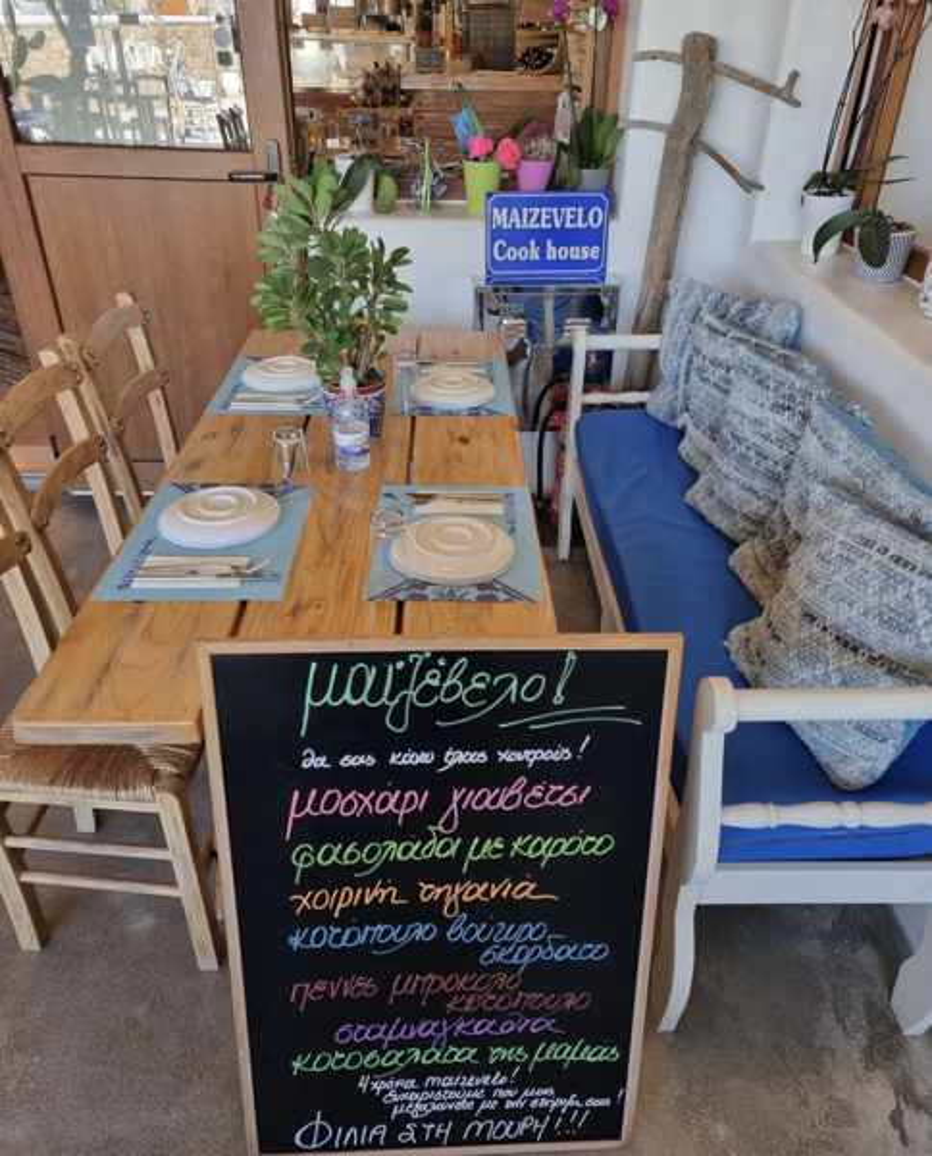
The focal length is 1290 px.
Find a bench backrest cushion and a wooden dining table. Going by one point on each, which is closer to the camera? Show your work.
Bench backrest cushion: at (750, 434), depth ≈ 303.6 cm
Wooden dining table: at (324, 580), depth ≈ 236.6 cm
Compare the depths: 236.6 < 303.6
Answer: wooden dining table
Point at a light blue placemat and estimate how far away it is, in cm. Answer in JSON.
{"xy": [255, 551], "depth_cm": 244.9}
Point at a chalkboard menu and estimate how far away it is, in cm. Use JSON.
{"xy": [438, 887], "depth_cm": 206.5}
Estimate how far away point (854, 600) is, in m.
2.328
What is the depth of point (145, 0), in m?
3.711
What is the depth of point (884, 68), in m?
3.337
